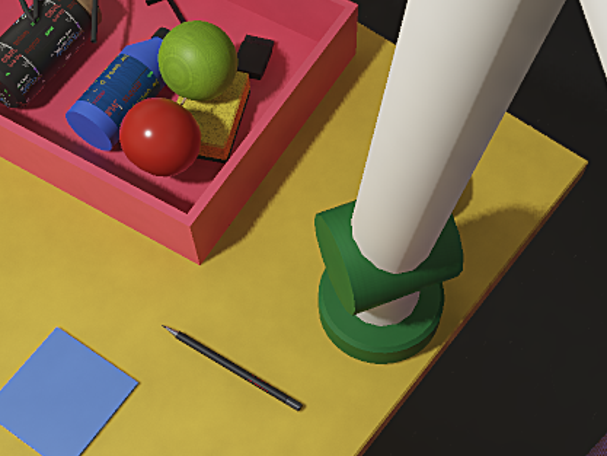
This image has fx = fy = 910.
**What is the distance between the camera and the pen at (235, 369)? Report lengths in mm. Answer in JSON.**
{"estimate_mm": 809}

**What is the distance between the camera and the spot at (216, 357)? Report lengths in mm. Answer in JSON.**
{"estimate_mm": 814}

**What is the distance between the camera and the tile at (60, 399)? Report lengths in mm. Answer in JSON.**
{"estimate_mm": 802}

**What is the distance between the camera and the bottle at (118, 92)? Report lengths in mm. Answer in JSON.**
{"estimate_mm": 902}

